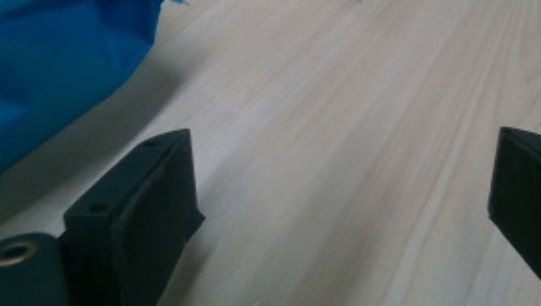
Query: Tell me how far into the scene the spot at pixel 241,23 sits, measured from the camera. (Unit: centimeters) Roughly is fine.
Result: I'd say 15 centimeters.
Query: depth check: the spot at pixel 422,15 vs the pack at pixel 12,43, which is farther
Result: The spot at pixel 422,15 sits farther back.
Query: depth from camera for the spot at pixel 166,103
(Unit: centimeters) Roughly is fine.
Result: Roughly 13 centimeters from the viewpoint.
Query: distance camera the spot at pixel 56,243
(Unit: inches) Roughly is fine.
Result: Looks like 3 inches.
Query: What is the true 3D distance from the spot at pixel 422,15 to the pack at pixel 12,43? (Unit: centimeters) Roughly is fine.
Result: I get 15 centimeters.
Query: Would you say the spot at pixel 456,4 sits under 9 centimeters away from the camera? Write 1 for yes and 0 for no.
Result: 0
